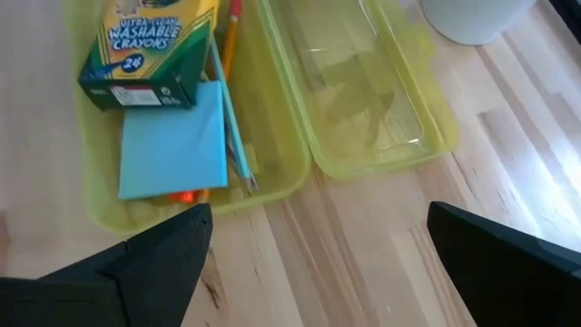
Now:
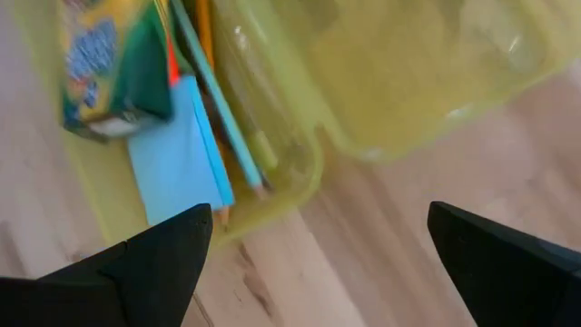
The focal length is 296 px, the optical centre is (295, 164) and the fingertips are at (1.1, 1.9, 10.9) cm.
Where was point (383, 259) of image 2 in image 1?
[326, 264]
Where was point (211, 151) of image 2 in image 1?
[222, 140]
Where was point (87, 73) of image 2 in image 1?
[132, 47]
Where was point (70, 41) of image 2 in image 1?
[119, 22]
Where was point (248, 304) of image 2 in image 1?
[199, 293]
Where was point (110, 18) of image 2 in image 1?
[175, 16]
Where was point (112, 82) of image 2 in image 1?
[162, 58]
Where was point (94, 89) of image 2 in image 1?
[138, 60]
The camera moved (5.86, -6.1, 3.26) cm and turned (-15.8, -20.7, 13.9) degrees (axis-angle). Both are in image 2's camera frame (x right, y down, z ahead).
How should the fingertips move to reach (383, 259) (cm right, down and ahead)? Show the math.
Match in image 1: (326, 264)
Lens distortion: small
Corrected for the turn = (326, 264) rotated by (15.8, 20.7, -13.9) degrees = (454, 161)
Shift in y = 161 - 259 = -98 px
Pixels from centre = 161 - 164 = -3 px
Depth = (focal length × move down - pixels from centre × move ahead) / shift = (296 × (-6.1) - (-3) × 3.26) / (-98) = (-1805.6 - (-9.78)) / (-98) = -1795.82 / (-98) = 18.3 cm
Right of the camera = (x - centre x) × depth / focal length = (383 - 295) × 18.3 / 296 = 5.4 cm
Down from the camera = (y - centre y) × depth / focal length = (259 - 164) × 18.3 / 296 = 5.9 cm
From the fingertips = (right, down, depth) - fingertips = (5.4, 5.9, 18.3) - (1.1, 1.9, 10.9) = (4.3, 4.0, 7.4) cm
Would closing now pinch that exact spot? no
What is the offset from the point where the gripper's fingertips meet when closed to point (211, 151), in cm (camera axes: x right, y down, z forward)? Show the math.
Match in image 1: (222, 140)
Lens distortion: small
Corrected for the turn = (222, 140) rotated by (15.8, 20.7, -13.9) degrees = (315, 62)
Shift in x = 315 - 211 = 104 px
Pixels from centre = 315 - 295 = 20 px
Depth = (focal length × move right - pixels from centre × move ahead) / shift = (296 × 5.86 - 20 × 3.26) / 104 = (1734.56 - 65.2) / 104 = 1669.36 / 104 = 16.1 cm
Right of the camera = (x - centre x) × depth / focal length = (211 - 295) × 16.1 / 296 = -4.6 cm
Down from the camera = (y - centre y) × depth / focal length = (151 - 164) × 16.1 / 296 = -0.7 cm
From the fingertips = (right, down, depth) - fingertips = (-4.6, -0.7, 16.1) - (1.1, 1.9, 10.9) = (-5.7, -2.6, 5.2) cm
Would closing now pinch that exact spot? no
